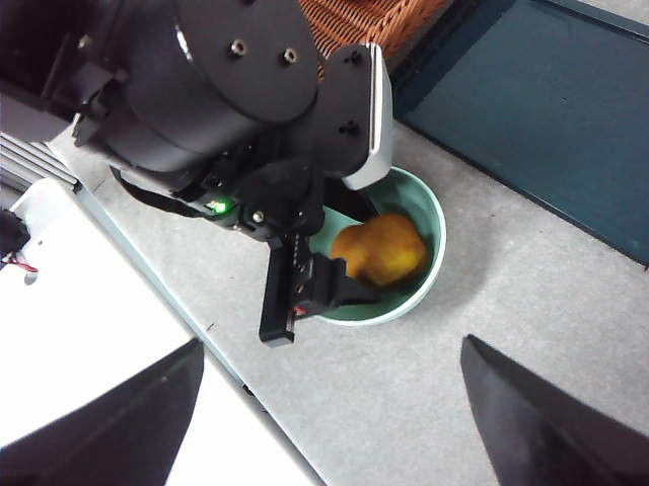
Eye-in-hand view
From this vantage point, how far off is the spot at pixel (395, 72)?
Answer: 16.3 inches
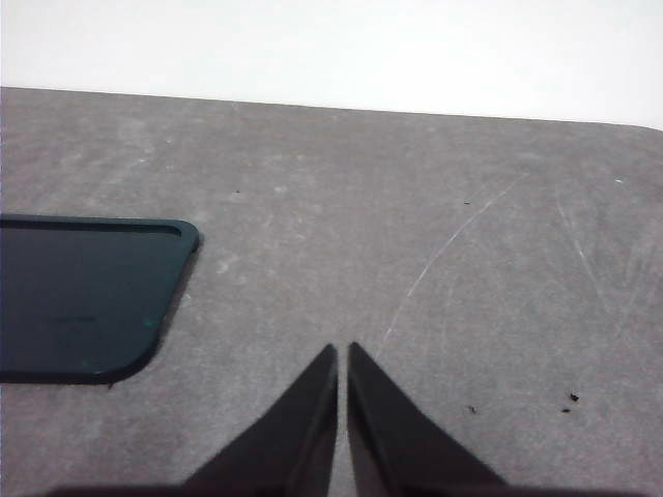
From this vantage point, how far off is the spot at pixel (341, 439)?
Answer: 9.2 inches
